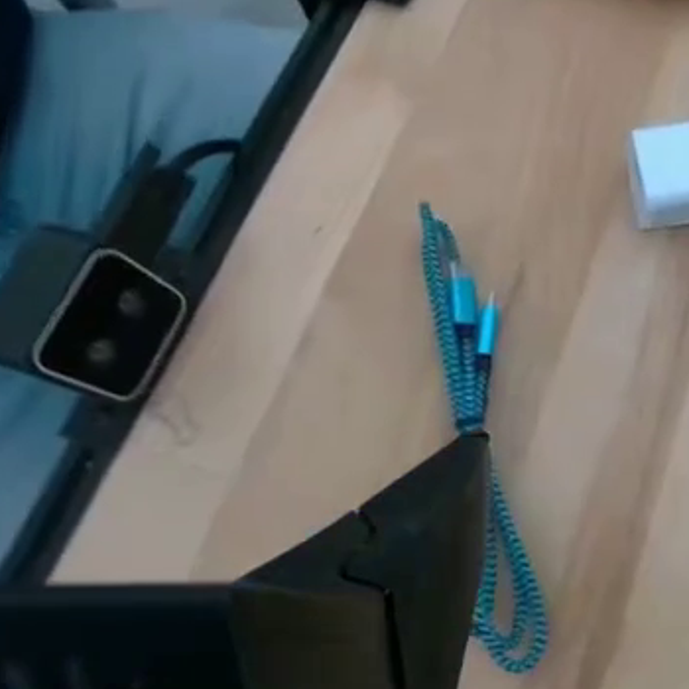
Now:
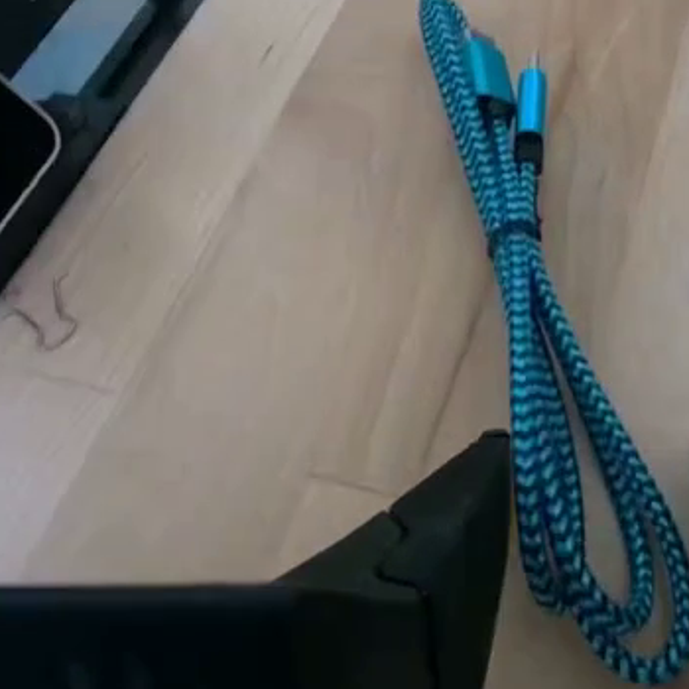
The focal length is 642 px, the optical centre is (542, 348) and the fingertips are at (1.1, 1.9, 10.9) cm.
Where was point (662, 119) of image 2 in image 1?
[570, 329]
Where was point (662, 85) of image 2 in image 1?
[574, 302]
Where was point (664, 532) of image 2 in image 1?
[534, 600]
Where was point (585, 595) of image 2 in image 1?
[486, 633]
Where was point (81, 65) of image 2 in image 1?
[185, 225]
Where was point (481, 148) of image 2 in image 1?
[453, 356]
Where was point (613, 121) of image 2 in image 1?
[541, 324]
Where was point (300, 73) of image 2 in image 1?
[339, 255]
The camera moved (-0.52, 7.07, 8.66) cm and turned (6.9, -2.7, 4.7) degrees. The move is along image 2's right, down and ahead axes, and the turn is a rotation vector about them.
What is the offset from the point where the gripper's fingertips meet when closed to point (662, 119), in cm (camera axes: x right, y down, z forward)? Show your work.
In image 1: (570, 329)
Lens distortion: small
With the camera's turn undone = (570, 329) rotated by (-6.9, 2.7, -4.7) degrees = (602, 403)
Parallax in y = 403 − 119 = 284 px
Pixels from centre = 403 − 348 = 55 px
Depth = (focal length × move down − pixels from centre × move ahead) ÷ parallax = (642 × 7.07 − 55 × 8.66) ÷ 284 = (4538.94 − 476.3) ÷ 284 = 4062.64 ÷ 284 = 14.3 cm
Right of the camera = (x − centre x) × depth ÷ focal length = (662 − 542) × 14.3 ÷ 642 = 2.7 cm
Down from the camera = (y − centre y) × depth ÷ focal length = (119 − 348) × 14.3 ÷ 642 = -5.1 cm
Offset = (right, down, depth) − fingertips = (2.7, -5.1, 14.3) − (1.1, 1.9, 10.9) = (1.6, -7.0, 3.4) cm
Between the fingers? no
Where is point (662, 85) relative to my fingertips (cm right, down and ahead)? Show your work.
In image 1: (574, 302)
Lens distortion: small
With the camera's turn undone = (574, 302) rotated by (-6.9, 2.7, -4.7) degrees = (604, 376)
Parallax in y = 376 − 85 = 291 px
Pixels from centre = 376 − 348 = 28 px
Depth = (focal length × move down − pixels from centre × move ahead) ÷ parallax = (642 × 7.07 − 28 × 8.66) ÷ 291 = (4538.94 − 242.48) ÷ 291 = 4296.46 ÷ 291 = 14.8 cm
Right of the camera = (x − centre x) × depth ÷ focal length = (662 − 542) × 14.8 ÷ 642 = 2.8 cm
Down from the camera = (y − centre y) × depth ÷ focal length = (85 − 348) × 14.8 ÷ 642 = -6.1 cm
Offset = (right, down, depth) − fingertips = (2.8, -6.1, 14.8) − (1.1, 1.9, 10.9) = (1.7, -8.0, 3.9) cm
Between the fingers? no
